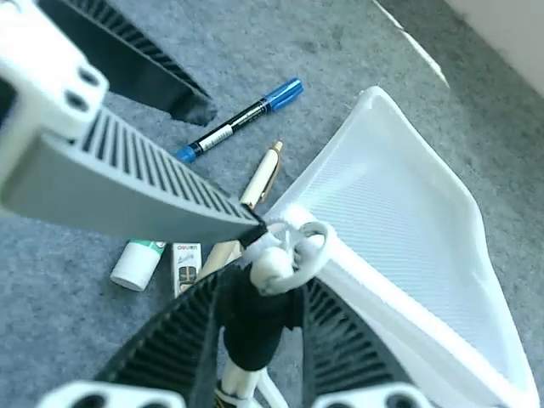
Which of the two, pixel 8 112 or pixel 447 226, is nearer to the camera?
pixel 8 112

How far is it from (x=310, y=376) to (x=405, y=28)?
421 mm

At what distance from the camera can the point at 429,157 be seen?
1.053 ft

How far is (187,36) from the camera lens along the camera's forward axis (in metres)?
0.328

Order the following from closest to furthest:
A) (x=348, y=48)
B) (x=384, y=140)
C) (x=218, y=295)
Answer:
(x=218, y=295)
(x=384, y=140)
(x=348, y=48)

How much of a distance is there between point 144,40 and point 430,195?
0.242 m

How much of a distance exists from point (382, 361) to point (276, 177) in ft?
0.674

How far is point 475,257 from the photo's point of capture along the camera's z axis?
0.289 m

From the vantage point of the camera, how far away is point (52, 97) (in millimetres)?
78

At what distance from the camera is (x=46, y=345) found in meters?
0.196

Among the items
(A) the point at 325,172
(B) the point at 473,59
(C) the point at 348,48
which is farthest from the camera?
(B) the point at 473,59

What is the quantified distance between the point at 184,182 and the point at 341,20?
0.345m

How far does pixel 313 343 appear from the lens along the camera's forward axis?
91mm

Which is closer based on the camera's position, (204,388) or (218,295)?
(204,388)

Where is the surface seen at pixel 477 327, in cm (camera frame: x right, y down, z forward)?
(13.3, 8.4, 26.1)

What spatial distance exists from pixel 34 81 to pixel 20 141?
0.041ft

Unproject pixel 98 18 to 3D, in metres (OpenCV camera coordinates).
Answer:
(-0.064, -0.065, 0.133)

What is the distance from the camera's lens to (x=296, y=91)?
31.8 cm

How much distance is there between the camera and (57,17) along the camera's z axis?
12.4cm

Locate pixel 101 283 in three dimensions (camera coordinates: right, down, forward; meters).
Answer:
(-0.101, 0.044, 0.215)

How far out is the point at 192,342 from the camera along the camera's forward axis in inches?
3.63

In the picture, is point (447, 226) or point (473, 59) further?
point (473, 59)

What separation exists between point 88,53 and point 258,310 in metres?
0.110
